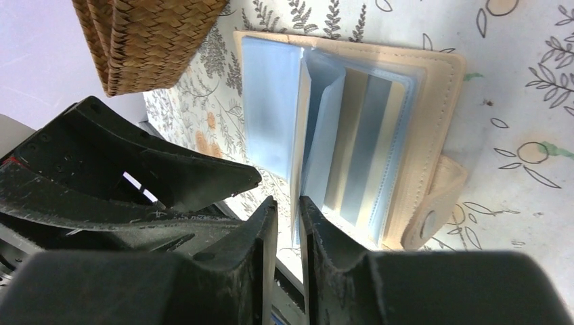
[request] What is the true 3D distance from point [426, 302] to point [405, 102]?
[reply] 11.6 cm
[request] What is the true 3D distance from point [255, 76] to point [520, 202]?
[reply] 16.4 cm
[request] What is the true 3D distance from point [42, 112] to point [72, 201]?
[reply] 53.3 cm
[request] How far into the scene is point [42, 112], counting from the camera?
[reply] 52.3 cm
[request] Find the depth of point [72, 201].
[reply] 13.5 cm
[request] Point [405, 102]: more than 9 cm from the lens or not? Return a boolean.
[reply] true
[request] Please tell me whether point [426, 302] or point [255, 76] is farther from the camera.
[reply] point [255, 76]
